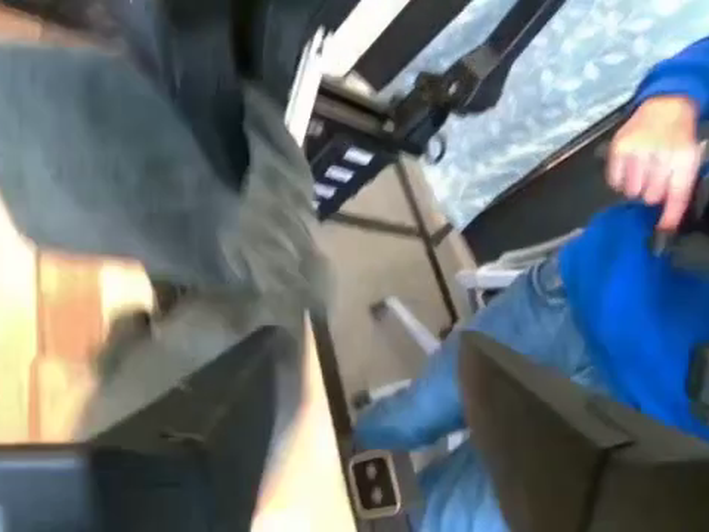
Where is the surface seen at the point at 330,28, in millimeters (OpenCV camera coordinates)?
(-26, -249, 501)

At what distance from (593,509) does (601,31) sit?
240.2cm

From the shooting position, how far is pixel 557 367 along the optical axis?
72.1cm

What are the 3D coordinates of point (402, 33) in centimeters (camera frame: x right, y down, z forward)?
(24.7, -121.0, 249.7)

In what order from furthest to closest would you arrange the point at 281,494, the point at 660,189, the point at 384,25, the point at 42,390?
the point at 384,25, the point at 660,189, the point at 281,494, the point at 42,390

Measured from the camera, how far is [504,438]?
0.085 metres

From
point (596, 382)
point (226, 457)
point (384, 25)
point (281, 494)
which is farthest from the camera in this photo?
point (384, 25)

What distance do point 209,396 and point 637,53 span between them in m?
2.355

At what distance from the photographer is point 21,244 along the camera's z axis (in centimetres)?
31.6

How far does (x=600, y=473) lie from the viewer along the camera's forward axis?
6.1 centimetres

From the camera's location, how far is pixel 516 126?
2329 millimetres

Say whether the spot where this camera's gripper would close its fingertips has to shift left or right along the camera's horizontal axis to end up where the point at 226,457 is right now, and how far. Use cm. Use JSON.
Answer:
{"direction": "left", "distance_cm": 2.4}

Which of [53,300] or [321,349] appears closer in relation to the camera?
[53,300]

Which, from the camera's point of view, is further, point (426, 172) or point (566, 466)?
point (426, 172)

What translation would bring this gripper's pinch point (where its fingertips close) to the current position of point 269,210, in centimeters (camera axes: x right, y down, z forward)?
(-3.2, -3.7, 3.7)

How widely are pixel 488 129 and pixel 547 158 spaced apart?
35.4 cm

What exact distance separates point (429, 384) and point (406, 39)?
2152 millimetres

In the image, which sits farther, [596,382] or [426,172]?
[426,172]

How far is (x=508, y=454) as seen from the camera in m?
0.084

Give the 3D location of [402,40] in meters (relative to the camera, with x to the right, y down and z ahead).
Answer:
(0.248, -1.175, 2.505)

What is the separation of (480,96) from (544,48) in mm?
1817

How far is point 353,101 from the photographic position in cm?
69.6

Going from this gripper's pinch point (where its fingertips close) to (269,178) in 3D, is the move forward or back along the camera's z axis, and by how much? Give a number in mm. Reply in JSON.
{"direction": "forward", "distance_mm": 39}

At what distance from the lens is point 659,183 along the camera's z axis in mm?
443

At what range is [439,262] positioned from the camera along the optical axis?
2398 mm

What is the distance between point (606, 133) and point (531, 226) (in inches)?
20.52

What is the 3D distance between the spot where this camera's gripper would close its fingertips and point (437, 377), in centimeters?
74.9
